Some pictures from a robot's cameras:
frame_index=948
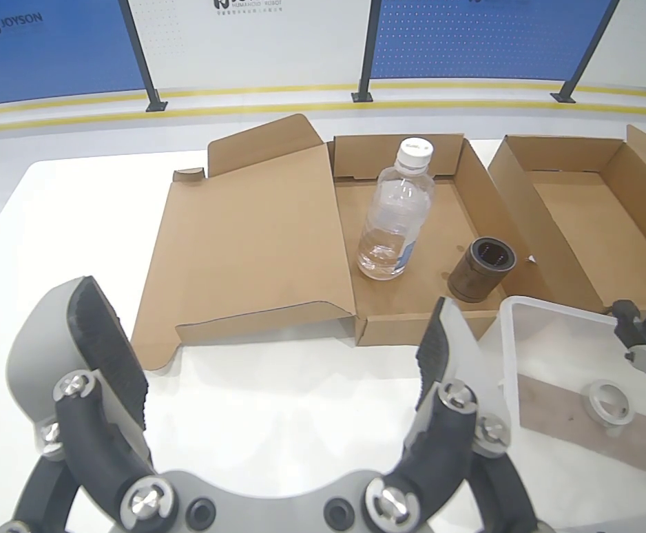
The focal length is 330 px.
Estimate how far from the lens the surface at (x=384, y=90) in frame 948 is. about 2.4 meters
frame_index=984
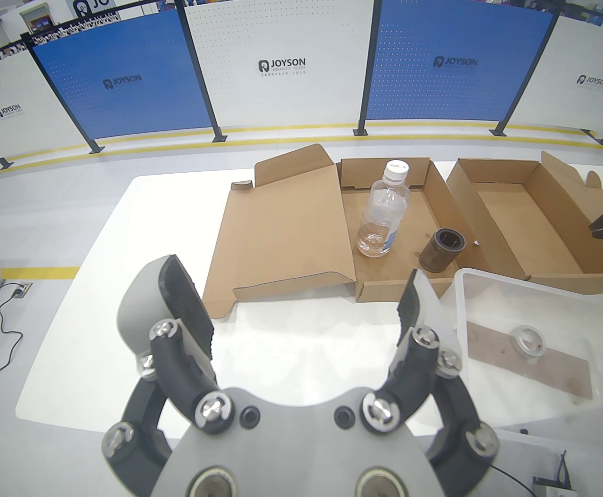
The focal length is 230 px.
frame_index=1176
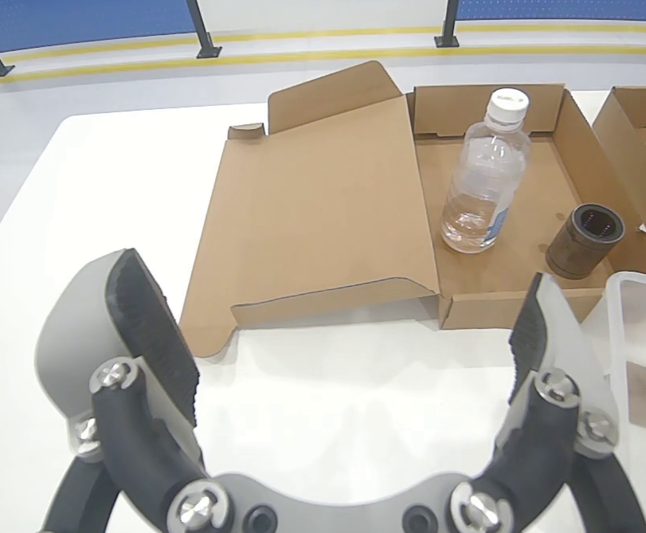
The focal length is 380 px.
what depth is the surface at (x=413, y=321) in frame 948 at about 0.4 meters
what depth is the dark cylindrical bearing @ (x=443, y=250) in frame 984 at about 0.4 meters
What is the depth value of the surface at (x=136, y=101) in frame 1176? about 2.1 meters
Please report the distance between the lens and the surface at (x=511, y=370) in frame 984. about 0.3 meters
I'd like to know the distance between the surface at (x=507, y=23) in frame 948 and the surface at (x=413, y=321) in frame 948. about 2.6 meters
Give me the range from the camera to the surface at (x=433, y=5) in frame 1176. about 2.1 meters
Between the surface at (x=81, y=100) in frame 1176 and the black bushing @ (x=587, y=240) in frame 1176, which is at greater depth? the surface at (x=81, y=100) in frame 1176
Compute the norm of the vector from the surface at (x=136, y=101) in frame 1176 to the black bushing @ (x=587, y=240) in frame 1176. about 2.3 meters
